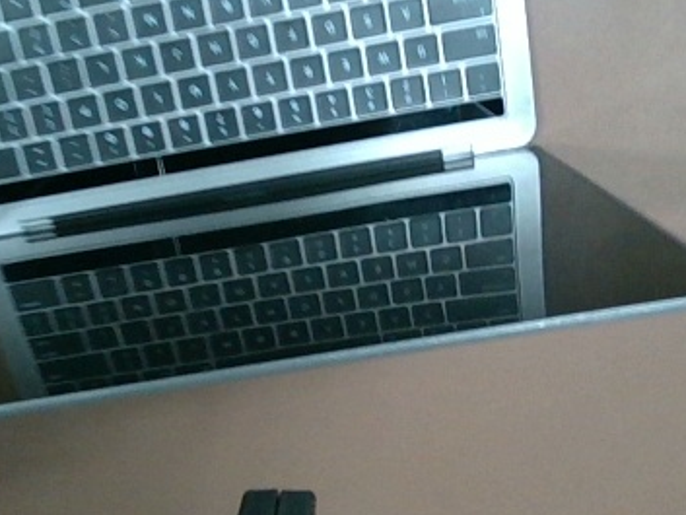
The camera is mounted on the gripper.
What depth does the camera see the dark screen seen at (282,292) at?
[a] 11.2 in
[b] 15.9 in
a
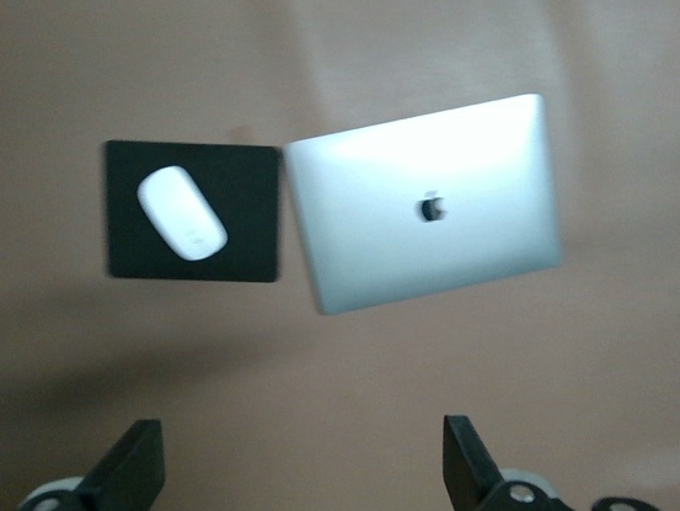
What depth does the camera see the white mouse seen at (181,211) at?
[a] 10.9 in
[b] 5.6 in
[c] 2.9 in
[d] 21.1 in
d
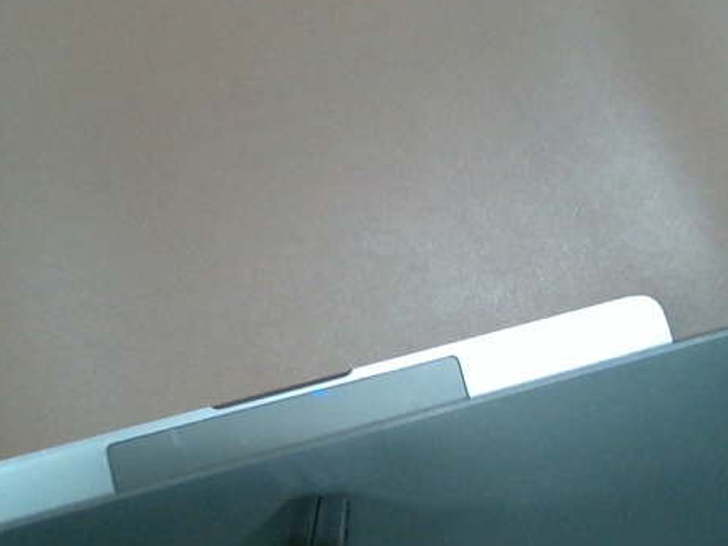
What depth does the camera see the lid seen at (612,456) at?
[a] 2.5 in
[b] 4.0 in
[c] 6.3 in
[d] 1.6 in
c
